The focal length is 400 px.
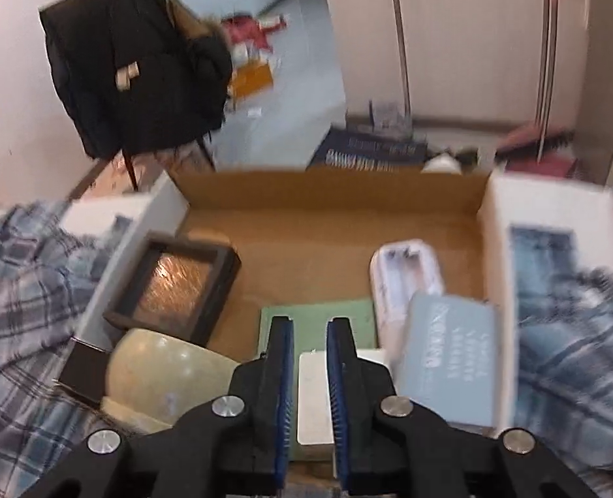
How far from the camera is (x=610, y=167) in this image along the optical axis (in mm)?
870

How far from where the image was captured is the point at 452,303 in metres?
0.185

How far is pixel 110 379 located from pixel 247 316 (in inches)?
4.06

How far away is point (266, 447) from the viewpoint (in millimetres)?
71

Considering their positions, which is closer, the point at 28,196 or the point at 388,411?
the point at 388,411

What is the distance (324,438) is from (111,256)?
0.245 meters

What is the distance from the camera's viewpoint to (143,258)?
25.3 centimetres

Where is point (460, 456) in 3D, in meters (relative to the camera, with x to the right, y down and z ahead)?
(0.029, 0.039, 0.064)

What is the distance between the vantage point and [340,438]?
76mm

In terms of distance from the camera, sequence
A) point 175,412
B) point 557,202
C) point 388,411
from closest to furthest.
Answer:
point 388,411 < point 175,412 < point 557,202

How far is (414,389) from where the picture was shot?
161mm

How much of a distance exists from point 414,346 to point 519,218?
152mm

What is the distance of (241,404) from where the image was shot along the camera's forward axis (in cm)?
7.9

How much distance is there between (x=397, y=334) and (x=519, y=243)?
0.113m

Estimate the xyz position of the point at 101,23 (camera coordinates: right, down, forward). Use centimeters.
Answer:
(-67.2, -72.7, 103.0)

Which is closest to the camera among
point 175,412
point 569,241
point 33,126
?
point 175,412

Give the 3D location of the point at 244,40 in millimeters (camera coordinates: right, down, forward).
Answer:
(-377, -1258, 2180)

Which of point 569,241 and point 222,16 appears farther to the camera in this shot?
point 222,16

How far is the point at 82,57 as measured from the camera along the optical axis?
1084mm

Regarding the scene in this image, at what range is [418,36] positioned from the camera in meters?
1.236

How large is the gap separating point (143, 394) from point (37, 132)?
74.40 inches

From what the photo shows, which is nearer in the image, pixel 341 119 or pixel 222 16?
pixel 341 119

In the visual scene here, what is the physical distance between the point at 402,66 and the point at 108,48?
104.1 centimetres
